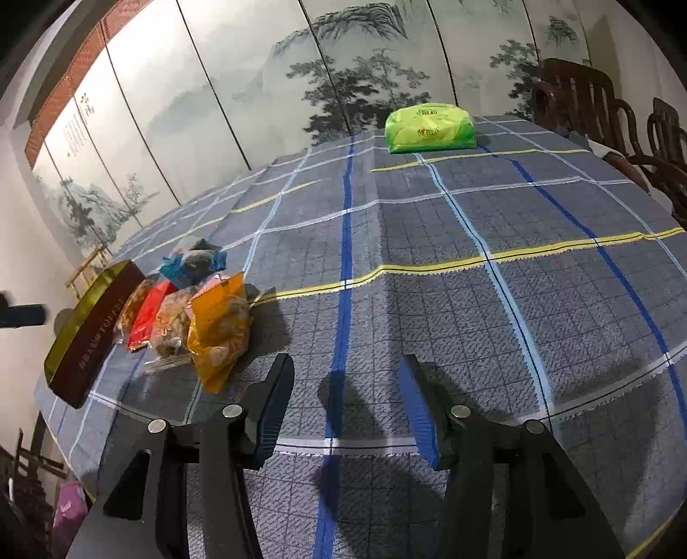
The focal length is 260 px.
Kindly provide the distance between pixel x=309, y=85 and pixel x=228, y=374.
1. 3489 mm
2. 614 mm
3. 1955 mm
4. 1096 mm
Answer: 4.
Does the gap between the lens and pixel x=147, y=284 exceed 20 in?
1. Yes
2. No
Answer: 2.
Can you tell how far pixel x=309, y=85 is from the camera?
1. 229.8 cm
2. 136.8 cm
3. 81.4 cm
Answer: 3.
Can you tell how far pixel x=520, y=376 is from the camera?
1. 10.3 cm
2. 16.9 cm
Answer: 1.
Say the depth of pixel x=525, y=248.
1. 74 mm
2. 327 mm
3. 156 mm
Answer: 3.
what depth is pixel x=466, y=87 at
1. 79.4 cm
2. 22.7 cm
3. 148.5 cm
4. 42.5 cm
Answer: 1.
